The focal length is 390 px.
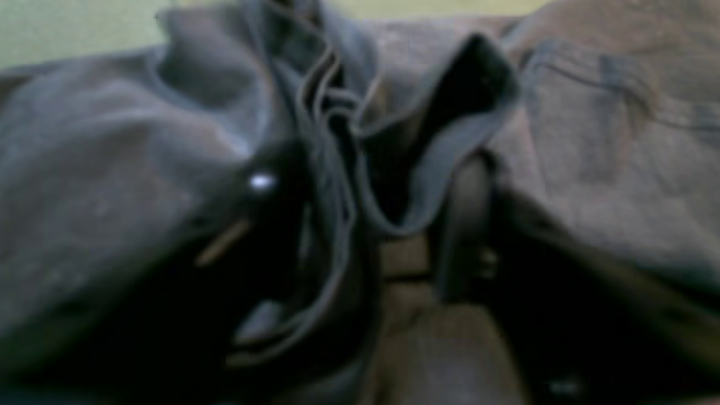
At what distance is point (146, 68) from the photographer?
0.141 m

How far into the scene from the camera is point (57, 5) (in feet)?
0.534

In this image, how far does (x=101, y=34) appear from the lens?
163 millimetres

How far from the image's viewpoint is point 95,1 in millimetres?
166

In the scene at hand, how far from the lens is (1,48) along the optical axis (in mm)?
155

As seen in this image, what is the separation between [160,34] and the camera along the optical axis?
0.548 feet

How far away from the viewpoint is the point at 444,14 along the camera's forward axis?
0.654 ft

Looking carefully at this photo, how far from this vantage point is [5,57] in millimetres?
154
